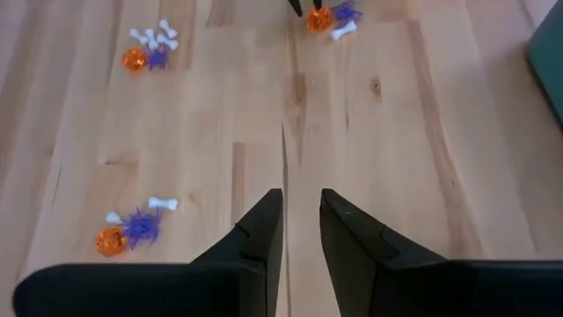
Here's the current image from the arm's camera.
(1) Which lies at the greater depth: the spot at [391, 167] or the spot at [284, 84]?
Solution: the spot at [284, 84]
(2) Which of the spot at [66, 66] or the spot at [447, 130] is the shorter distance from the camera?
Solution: the spot at [447, 130]
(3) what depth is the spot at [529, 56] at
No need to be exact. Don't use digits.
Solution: nine inches
